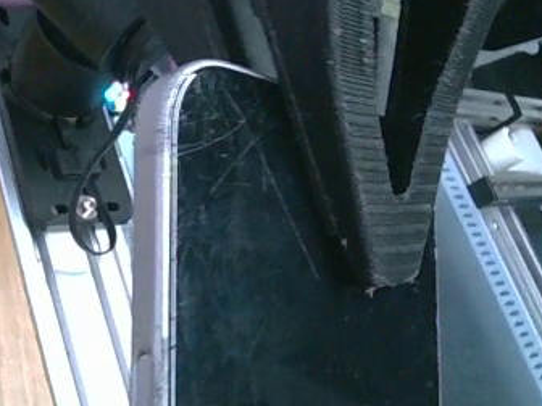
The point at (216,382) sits 0.08 m from the camera.
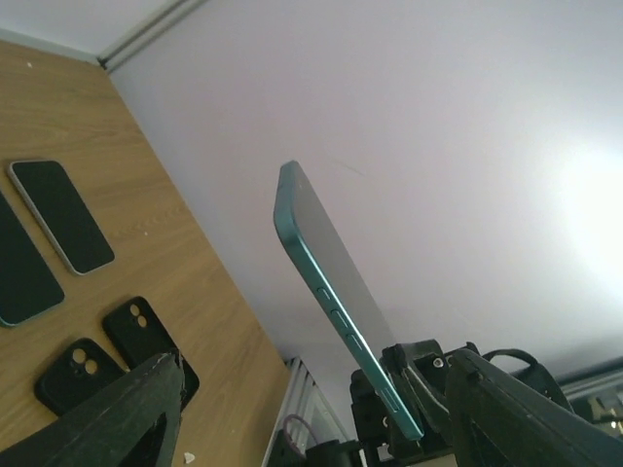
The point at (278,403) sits 0.71 m from the camera.
